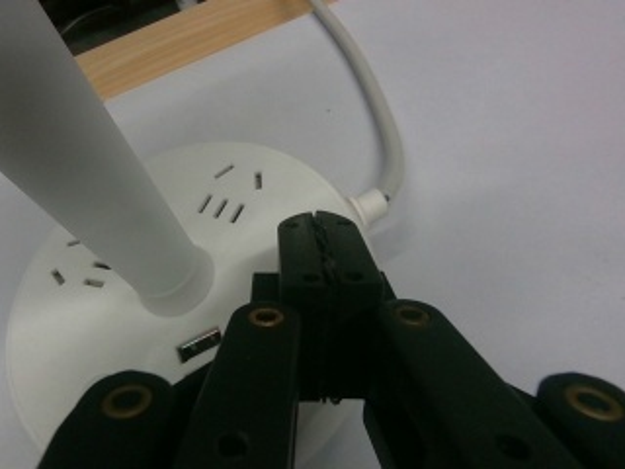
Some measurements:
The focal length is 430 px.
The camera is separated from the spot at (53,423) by 10.8cm.
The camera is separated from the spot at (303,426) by 9.5cm.
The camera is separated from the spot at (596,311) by 13.7cm.
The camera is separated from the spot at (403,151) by 17.9cm.
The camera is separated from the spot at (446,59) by 20.5cm.
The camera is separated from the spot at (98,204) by 8.1cm.
